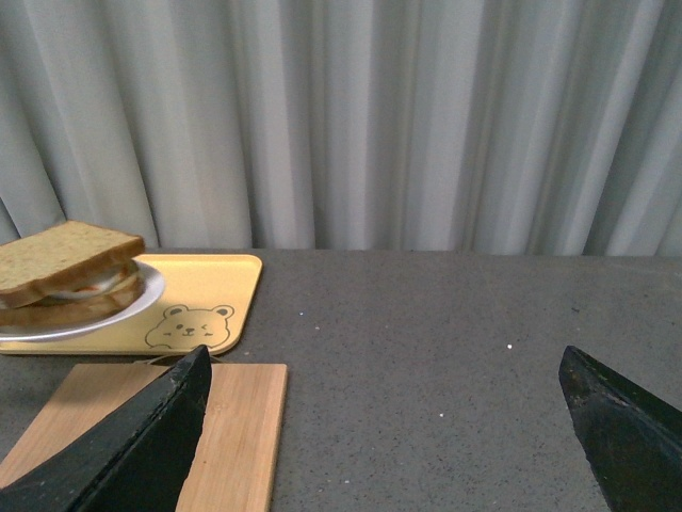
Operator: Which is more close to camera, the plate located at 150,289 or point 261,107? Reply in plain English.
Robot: Between the plate located at 150,289 and point 261,107, the lens is nearest to the plate located at 150,289.
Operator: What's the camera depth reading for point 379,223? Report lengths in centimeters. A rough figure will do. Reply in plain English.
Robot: The photo places point 379,223 at a depth of 74 cm.
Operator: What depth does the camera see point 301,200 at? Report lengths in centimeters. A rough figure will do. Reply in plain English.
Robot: Point 301,200 lies at roughly 71 cm from the camera.
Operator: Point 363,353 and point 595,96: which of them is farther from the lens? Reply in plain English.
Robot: Checking point 363,353 against point 595,96, the farther from the camera turns out to be point 595,96.
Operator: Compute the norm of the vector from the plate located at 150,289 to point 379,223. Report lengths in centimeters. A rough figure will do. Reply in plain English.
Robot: The plate located at 150,289 and point 379,223 sit about 41 cm from each other.
